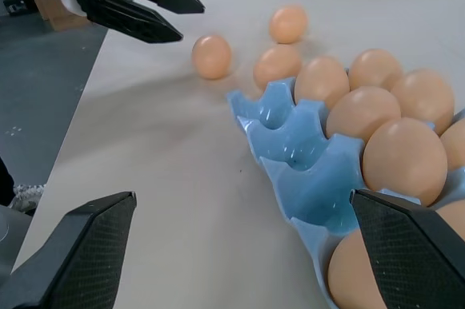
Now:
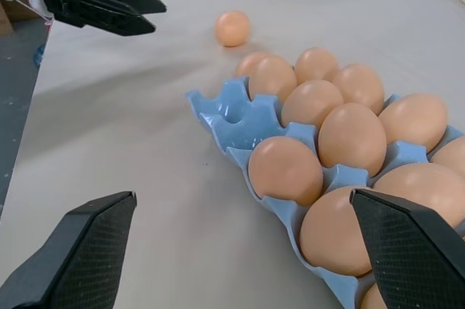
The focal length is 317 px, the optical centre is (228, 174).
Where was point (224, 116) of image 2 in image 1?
[264, 121]
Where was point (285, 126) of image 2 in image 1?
[328, 137]
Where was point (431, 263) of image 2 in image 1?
on the gripper
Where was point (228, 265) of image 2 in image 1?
[246, 287]
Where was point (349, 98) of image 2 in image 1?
[409, 109]
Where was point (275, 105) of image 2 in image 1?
[321, 113]
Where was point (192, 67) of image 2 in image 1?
[240, 65]
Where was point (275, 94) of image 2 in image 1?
[322, 100]
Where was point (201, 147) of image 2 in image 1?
[237, 152]
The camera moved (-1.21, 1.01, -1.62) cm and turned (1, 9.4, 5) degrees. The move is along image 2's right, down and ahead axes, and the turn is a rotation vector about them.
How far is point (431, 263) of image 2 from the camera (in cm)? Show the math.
In image 1: it moves with the camera, so can't triangulate
Depth by eye ≈ 6.5 cm
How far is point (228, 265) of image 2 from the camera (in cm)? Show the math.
In image 1: (246, 287)
Lens distortion: small
Corrected for the turn = (246, 287) rotated by (-1, -9.4, -5) degrees = (204, 294)
Parallax in y = 294 - 265 = 29 px
Pixels from centre = 294 - 174 = 120 px
Depth = (focal length * move down - pixels from centre * move ahead) / parallax = (317 * 1.01 - 120 * (-1.62)) / 29 = (320.17 - (-194.4)) / 29 = 514.57 / 29 = 17.7 cm
